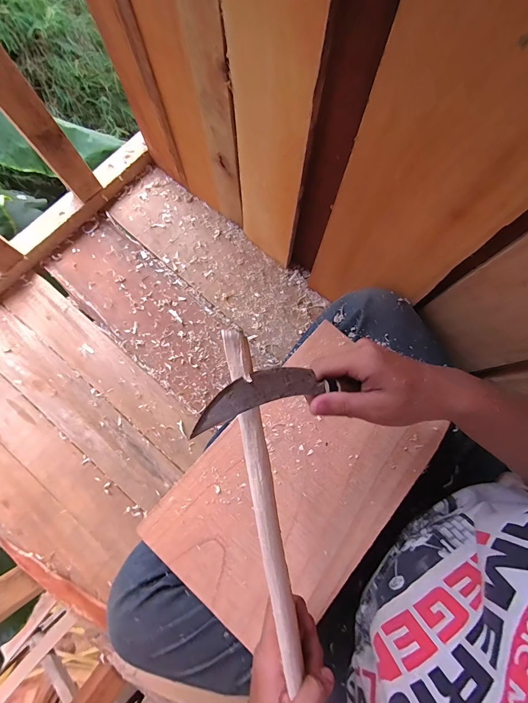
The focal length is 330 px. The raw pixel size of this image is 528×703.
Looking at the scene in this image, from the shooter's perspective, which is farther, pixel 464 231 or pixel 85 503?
pixel 85 503

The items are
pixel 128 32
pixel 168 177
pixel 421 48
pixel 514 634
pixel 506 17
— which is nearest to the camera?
pixel 506 17

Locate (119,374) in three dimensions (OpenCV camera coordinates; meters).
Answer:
(-0.274, 0.043, 0.635)

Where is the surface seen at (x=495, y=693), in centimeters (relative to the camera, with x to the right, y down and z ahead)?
(14.6, 21.6, 20.9)

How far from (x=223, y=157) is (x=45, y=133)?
0.286 m

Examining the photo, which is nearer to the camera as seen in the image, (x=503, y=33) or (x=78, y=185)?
(x=503, y=33)

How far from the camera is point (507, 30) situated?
0.651 ft

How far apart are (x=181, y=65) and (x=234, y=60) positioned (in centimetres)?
10.6

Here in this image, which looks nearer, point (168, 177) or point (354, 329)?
point (354, 329)

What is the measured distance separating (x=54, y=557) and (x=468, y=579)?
2.049ft

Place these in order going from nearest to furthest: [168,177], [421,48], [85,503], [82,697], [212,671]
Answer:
[421,48]
[212,671]
[82,697]
[85,503]
[168,177]

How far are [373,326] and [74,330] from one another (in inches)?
21.94

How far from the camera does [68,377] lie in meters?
0.633

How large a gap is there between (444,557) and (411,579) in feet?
0.131

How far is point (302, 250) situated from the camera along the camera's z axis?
2.046 feet

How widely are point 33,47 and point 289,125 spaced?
237.1 cm

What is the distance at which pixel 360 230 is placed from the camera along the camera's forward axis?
431 millimetres

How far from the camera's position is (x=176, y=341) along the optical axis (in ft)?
2.132

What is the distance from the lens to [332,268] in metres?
0.535

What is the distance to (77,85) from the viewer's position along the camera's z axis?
76.87 inches

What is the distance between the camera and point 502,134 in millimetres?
243

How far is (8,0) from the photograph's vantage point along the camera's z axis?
163.7 cm

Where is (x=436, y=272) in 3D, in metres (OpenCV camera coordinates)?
(0.205, -0.094, 0.391)
